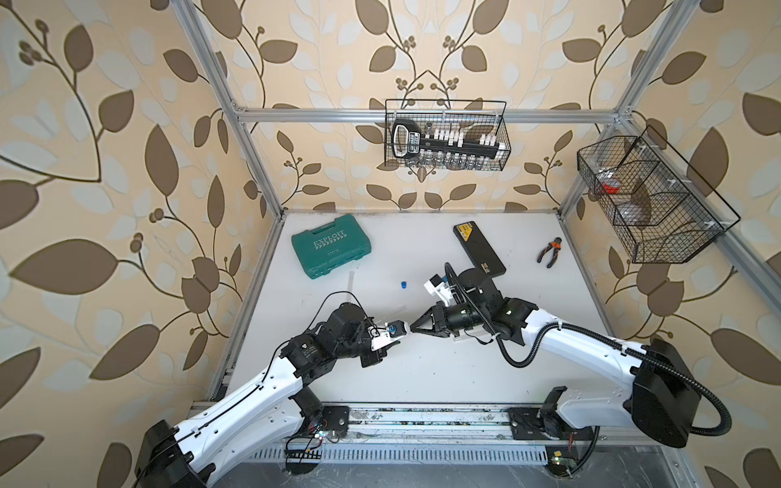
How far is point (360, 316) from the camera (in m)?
0.59
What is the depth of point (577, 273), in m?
1.05
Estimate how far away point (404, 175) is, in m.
1.13
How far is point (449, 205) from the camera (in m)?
1.24
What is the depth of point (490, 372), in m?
0.84
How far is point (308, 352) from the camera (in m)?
0.55
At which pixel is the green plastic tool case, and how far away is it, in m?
(321, 249), 1.048 m
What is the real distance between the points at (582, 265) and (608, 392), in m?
0.68
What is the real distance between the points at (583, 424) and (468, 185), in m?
0.82
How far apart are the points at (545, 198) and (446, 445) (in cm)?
94.9
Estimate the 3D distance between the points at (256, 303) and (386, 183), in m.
0.62
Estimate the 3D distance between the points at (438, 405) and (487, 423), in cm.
13.0
